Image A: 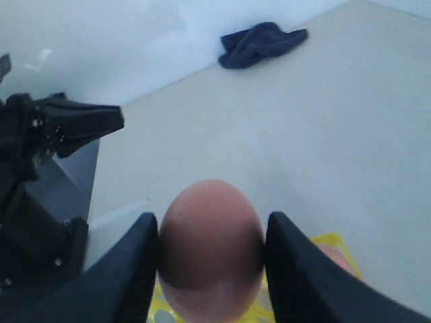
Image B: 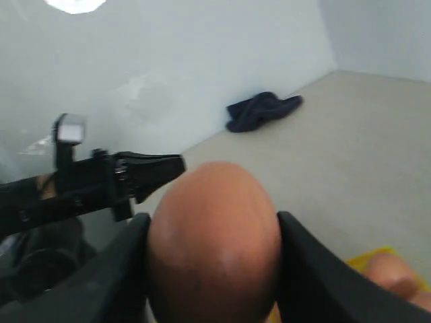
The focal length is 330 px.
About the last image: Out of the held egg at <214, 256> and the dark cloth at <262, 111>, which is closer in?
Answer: The held egg is closest.
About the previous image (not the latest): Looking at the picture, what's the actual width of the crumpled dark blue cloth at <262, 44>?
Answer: Something like 3.1 in.
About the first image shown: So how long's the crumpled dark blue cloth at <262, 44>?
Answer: Around 7.7 in long.
